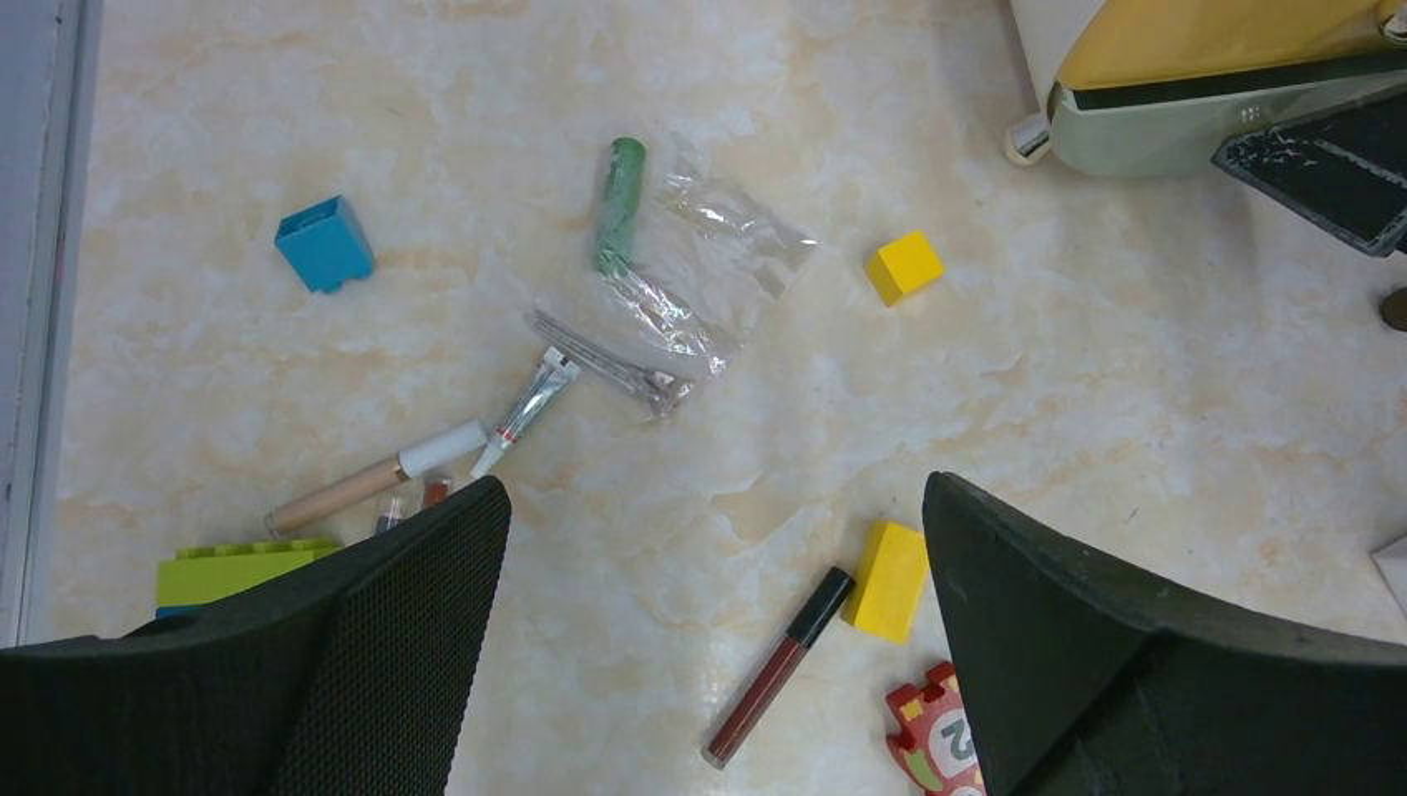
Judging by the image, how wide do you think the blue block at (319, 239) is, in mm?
35 mm.

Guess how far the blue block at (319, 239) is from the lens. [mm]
329 mm.

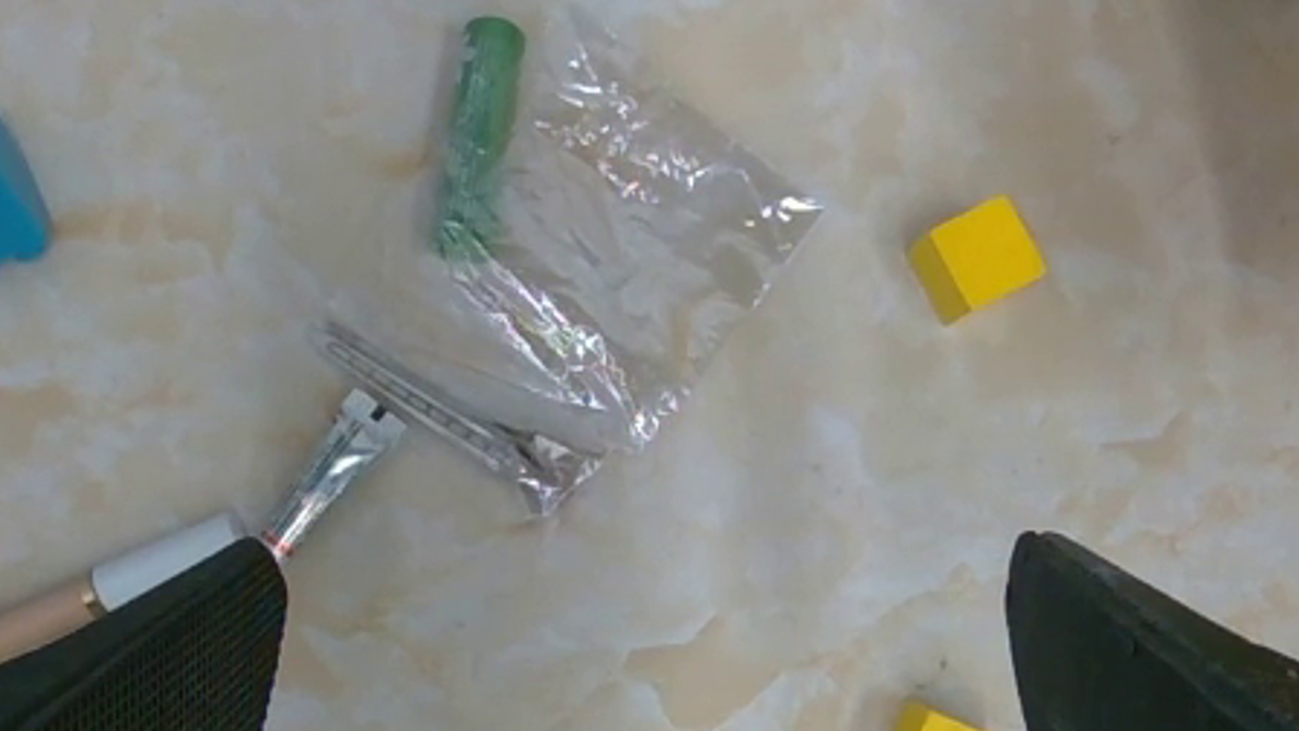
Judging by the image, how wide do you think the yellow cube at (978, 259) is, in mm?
32 mm.

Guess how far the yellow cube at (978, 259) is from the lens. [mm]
344 mm.

